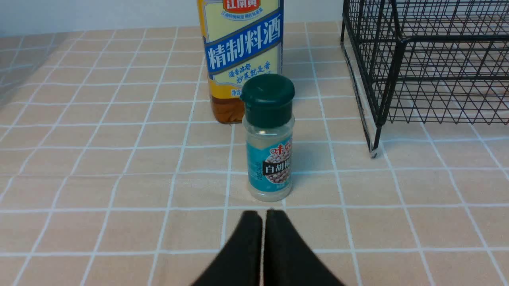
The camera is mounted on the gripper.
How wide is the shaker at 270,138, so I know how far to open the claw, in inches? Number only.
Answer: 1.3
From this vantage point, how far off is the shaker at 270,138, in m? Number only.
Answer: 0.253
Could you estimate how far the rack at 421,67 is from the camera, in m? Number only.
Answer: 0.451
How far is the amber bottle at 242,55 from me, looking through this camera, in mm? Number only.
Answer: 331
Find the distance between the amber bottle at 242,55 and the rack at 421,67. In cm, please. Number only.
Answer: 25.1
